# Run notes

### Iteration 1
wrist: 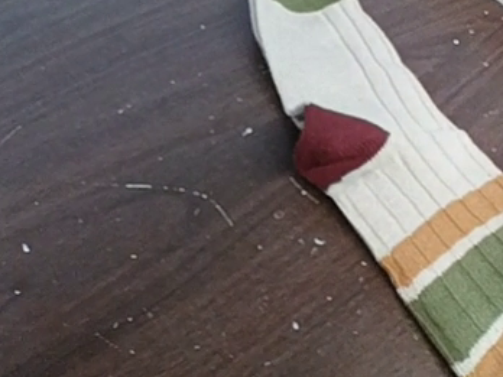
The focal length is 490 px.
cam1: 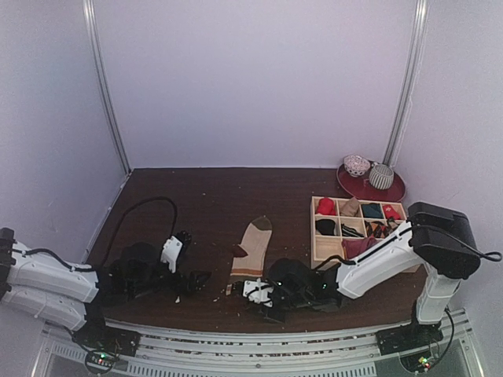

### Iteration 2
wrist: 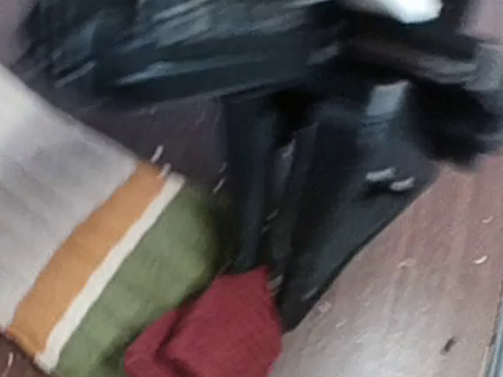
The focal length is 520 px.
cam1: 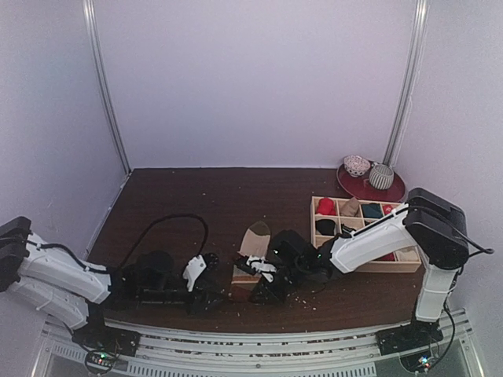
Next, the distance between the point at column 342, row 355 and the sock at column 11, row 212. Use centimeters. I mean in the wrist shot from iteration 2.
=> Somewhere around 13.7 centimeters.
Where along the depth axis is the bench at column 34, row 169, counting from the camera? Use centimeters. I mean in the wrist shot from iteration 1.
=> About 22.9 centimeters from the camera.
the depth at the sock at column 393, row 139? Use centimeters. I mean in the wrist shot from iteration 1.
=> I'd say 22.9 centimeters.
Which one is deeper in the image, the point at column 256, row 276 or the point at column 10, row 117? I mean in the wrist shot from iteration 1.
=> I'd go with the point at column 10, row 117.
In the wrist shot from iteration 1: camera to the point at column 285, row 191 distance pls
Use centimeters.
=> 22.2 centimeters.
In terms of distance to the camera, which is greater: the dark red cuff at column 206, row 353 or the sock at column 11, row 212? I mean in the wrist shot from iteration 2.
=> The sock is the farther one.
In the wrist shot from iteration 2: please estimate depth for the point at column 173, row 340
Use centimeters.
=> About 13.5 centimeters.
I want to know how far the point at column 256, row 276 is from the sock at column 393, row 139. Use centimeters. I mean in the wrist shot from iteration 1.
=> The distance is about 9.5 centimeters.
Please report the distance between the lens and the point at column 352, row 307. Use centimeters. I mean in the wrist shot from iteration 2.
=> Looks like 19.6 centimeters.
